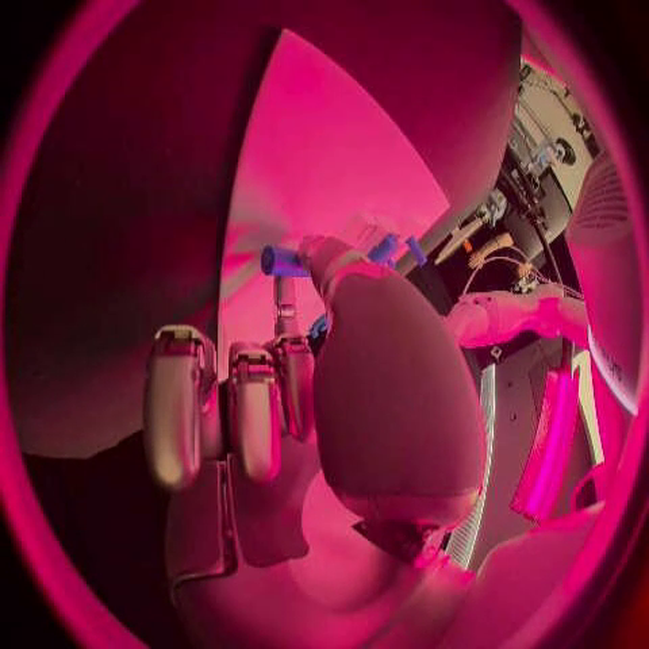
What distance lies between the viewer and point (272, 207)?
95 mm

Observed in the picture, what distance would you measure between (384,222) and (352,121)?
11.7cm

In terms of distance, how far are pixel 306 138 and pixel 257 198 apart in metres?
0.035

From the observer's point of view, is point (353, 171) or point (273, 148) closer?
point (273, 148)

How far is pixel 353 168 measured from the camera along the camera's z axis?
10.3 centimetres

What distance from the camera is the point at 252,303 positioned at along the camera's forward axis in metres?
0.164

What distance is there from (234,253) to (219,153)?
5.3 centimetres

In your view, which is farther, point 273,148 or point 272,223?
point 272,223

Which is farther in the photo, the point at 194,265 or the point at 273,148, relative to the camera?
the point at 194,265

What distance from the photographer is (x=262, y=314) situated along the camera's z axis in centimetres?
19.6

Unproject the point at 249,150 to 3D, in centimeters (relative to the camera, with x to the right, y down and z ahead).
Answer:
(-3.1, -6.0, 6.1)

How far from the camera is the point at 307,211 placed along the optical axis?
0.374ft

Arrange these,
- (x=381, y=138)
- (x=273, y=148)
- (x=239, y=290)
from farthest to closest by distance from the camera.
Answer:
1. (x=239, y=290)
2. (x=381, y=138)
3. (x=273, y=148)

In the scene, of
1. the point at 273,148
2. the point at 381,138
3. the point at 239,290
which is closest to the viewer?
the point at 273,148

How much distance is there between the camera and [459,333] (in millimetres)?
366

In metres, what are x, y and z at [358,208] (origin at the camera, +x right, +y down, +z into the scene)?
(0.033, -0.079, 0.143)

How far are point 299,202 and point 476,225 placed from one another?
5.947 ft

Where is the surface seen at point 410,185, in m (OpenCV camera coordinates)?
(0.092, -0.114, 0.154)

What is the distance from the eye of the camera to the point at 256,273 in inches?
5.29

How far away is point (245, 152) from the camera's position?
6.1cm

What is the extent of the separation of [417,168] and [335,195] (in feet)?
0.316

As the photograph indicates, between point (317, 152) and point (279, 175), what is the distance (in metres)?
0.023

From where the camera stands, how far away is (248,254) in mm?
113
